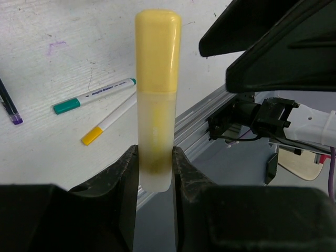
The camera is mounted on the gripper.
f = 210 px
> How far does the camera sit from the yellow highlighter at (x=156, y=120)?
It's roughly 12.1cm from the lens.
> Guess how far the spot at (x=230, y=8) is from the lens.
The depth is 14.0cm.
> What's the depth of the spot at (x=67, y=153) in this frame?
About 28.6cm.
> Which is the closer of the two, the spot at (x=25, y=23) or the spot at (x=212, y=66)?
I'd say the spot at (x=25, y=23).
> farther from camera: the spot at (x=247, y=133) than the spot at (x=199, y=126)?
yes
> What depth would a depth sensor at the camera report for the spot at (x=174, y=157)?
12.0cm from the camera.
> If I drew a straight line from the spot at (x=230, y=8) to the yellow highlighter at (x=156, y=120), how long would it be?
It comes to 9.5cm.
